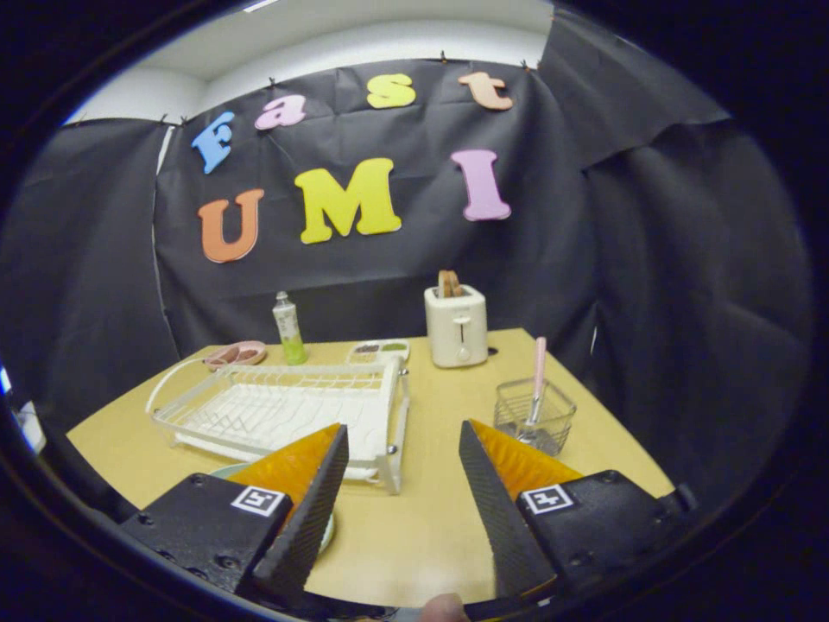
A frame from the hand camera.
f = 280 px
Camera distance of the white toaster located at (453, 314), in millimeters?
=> 565
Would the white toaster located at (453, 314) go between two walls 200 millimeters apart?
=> yep
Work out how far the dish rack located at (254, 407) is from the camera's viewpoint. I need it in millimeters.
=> 471
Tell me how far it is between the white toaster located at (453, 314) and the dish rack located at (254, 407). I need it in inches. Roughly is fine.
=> 18
